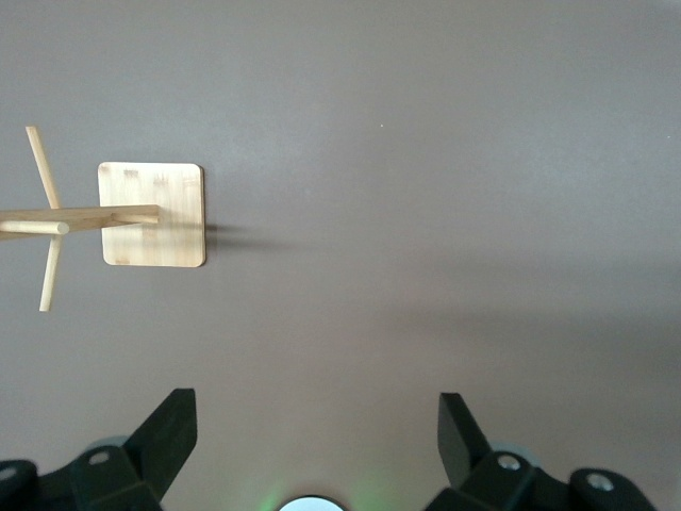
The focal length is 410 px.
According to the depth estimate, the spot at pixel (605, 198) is 25 inches from the camera.
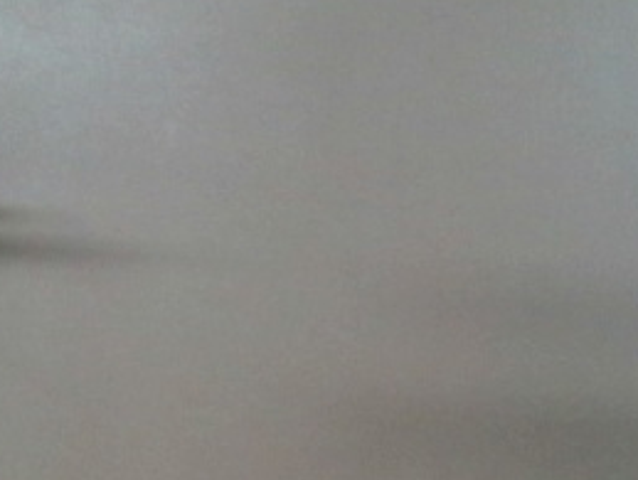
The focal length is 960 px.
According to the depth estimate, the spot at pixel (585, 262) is 26 inches from the camera.
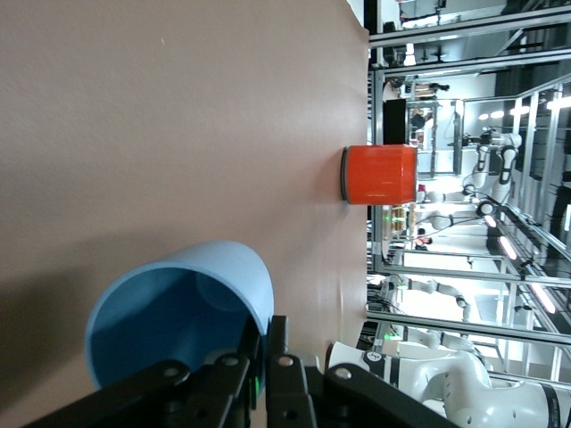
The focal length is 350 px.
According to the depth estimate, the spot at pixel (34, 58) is 8 inches from the camera.
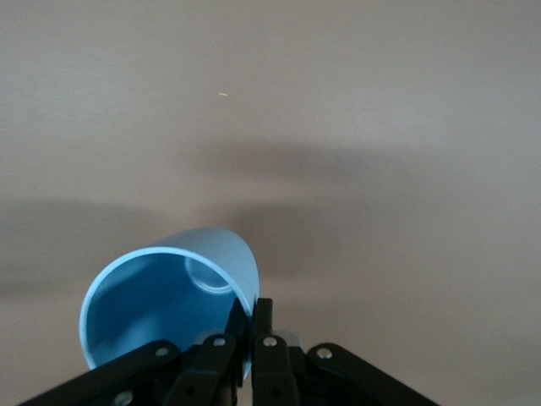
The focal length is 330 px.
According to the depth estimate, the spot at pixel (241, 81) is 12 inches from the camera.
